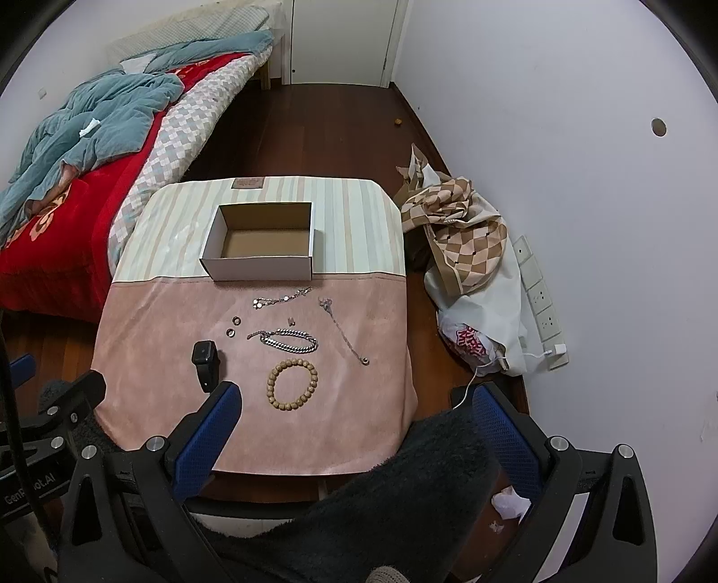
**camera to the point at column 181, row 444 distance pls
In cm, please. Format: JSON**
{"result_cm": 6.4}

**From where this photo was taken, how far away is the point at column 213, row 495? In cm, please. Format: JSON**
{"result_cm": 62.1}

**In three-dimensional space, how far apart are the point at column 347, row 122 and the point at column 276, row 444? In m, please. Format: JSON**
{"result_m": 1.807}

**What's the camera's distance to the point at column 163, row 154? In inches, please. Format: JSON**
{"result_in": 22.1}

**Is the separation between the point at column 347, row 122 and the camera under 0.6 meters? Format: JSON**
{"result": false}

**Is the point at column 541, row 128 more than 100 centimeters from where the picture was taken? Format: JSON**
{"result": false}

